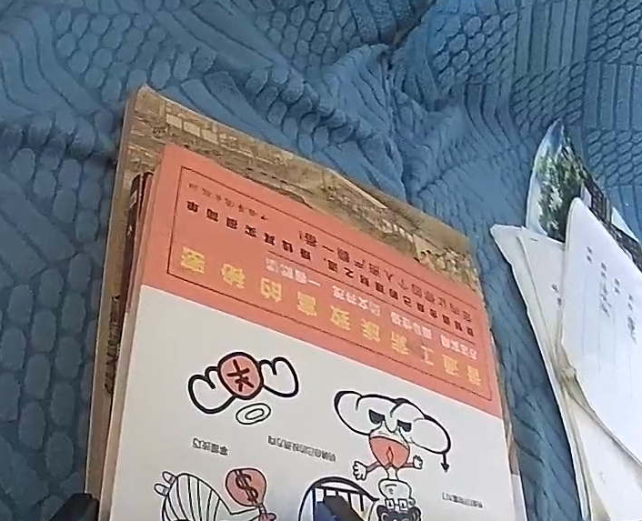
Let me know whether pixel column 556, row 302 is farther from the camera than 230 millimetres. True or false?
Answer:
True
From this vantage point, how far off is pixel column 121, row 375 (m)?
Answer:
0.166 metres
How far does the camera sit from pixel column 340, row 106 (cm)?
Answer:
33.8 centimetres
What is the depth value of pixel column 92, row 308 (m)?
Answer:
0.210 metres
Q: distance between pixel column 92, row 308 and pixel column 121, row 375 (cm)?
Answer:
5.1 centimetres
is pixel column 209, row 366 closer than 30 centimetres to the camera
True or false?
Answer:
True
